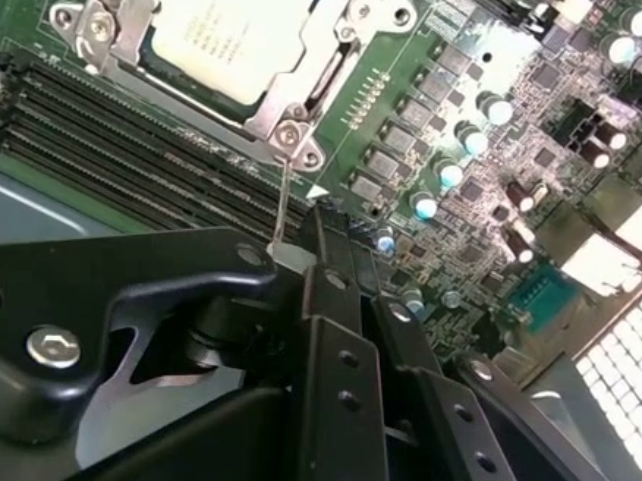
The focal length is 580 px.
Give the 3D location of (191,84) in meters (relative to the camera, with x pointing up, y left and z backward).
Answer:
(0.052, 0.043, -0.194)

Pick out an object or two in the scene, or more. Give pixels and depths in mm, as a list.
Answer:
- fine metal lever [282,203]: 215 mm
- cpu [232,24]: 184 mm

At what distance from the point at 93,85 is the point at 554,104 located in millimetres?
159

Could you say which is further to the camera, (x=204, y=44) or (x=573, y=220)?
(x=573, y=220)

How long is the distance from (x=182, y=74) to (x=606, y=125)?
0.145 m

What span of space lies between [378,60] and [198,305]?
0.126 m

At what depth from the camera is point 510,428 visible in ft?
0.339

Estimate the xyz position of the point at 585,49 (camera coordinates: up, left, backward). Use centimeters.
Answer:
(6.3, -8.7, -20.1)

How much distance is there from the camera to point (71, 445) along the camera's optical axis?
7.1 cm

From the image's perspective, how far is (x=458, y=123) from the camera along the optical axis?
0.690 feet

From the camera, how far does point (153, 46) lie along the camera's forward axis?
0.612 ft

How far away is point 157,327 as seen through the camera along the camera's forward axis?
9.7 centimetres

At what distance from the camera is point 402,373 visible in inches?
3.98

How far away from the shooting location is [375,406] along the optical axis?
8.3 centimetres

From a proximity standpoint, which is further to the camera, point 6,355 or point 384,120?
point 384,120

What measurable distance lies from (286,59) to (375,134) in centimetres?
4.2

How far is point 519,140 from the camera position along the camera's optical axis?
21.4 centimetres

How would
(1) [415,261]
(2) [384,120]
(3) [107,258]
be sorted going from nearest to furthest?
(3) [107,258]
(2) [384,120]
(1) [415,261]
